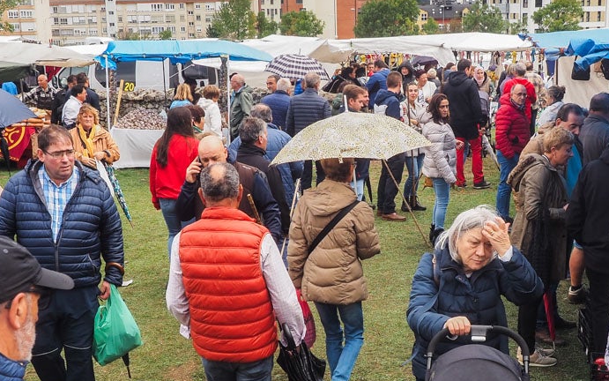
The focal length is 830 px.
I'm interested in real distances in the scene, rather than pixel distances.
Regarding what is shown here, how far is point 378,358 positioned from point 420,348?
2.53m

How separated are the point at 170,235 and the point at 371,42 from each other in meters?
13.2

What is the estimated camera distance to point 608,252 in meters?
5.70

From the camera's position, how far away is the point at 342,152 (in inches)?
225

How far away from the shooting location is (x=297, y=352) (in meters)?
4.91

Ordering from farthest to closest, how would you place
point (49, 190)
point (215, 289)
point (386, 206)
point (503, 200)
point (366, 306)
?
point (386, 206) → point (503, 200) → point (366, 306) → point (49, 190) → point (215, 289)

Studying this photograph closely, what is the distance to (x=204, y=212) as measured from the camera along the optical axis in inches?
171

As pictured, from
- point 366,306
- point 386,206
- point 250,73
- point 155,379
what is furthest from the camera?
point 250,73

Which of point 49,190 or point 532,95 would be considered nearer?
point 49,190

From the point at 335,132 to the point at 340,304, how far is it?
1.34 metres

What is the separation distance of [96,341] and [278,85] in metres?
8.96

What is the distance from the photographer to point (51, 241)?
5.13 metres

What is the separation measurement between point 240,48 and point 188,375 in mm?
14731

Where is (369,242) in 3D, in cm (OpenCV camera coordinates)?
(44, 35, 548)

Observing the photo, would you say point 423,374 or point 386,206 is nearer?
point 423,374

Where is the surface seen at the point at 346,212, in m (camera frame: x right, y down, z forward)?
(0.28, 0.15, 5.45)

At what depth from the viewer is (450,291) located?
13.9 feet

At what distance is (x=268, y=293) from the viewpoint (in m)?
4.33

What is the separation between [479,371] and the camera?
3.57m

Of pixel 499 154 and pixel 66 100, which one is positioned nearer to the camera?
pixel 499 154

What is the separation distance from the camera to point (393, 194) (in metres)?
12.4

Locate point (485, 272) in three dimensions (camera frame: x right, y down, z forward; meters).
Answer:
(0.94, 0.42, 4.22)

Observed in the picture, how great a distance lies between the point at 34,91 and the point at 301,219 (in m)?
18.0
